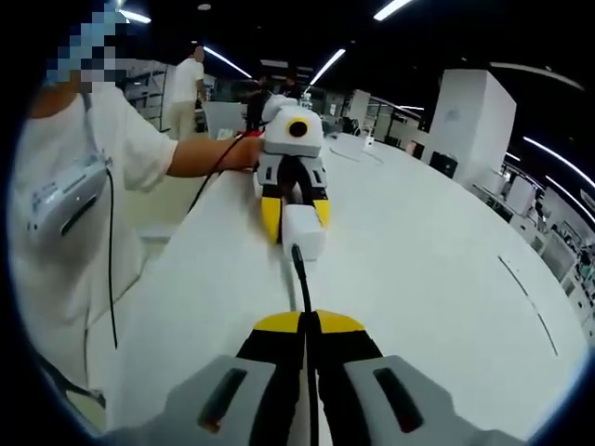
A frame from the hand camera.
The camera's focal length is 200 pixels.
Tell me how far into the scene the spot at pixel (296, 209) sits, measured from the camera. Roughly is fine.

19 centimetres

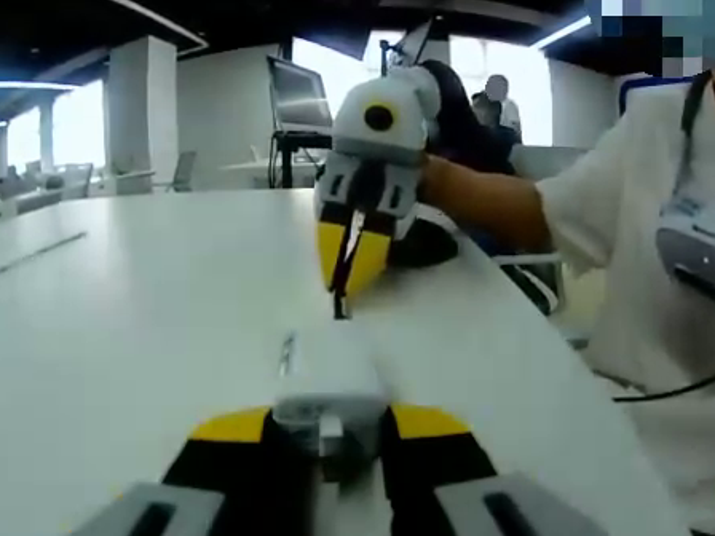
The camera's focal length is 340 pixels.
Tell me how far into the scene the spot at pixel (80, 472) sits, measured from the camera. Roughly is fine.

8 centimetres

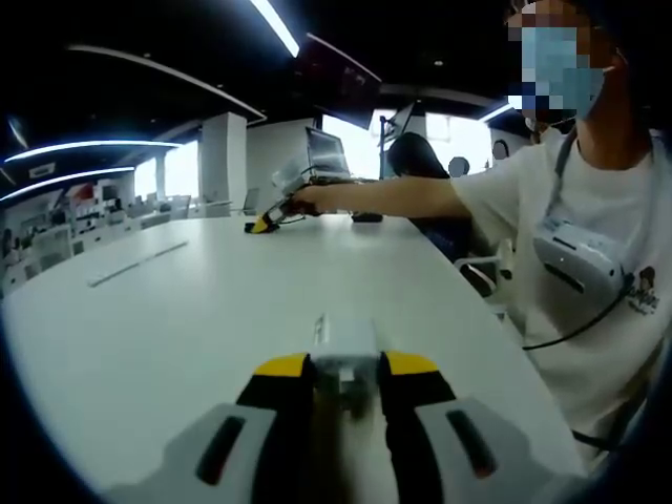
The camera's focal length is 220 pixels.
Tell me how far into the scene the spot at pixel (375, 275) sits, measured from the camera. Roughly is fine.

28 centimetres

